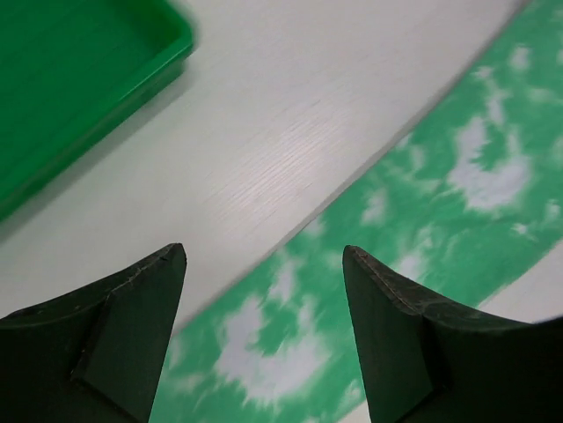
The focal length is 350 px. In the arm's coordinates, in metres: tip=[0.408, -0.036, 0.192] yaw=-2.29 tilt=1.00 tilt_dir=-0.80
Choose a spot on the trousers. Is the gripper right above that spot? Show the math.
Trousers: pixel (422, 221)
Where the gripper would land: (245, 253)
Offset right in the image ≈ 0.166 m
Offset up in the image ≈ 0.031 m
Image right, in the arm's axes = (cos(yaw), sin(yaw)) = (cos(-2.29), sin(-2.29)) = (-0.659, -0.752)
Image up, in the arm's axes = (-sin(yaw), cos(yaw)) = (0.752, -0.659)
Move = offset right × image right + offset up × image up = 0.166 × (-0.659, -0.752) + 0.031 × (0.752, -0.659) = (-0.086, -0.145) m
Target = tip + move = (0.408, -0.036) + (-0.086, -0.145) = (0.322, -0.181) m
Distance to move = √((-0.086)² + (-0.145)²) = 0.169 m
Lined up (within 0.02 m)? 0.169 ≥ 0.02, so no
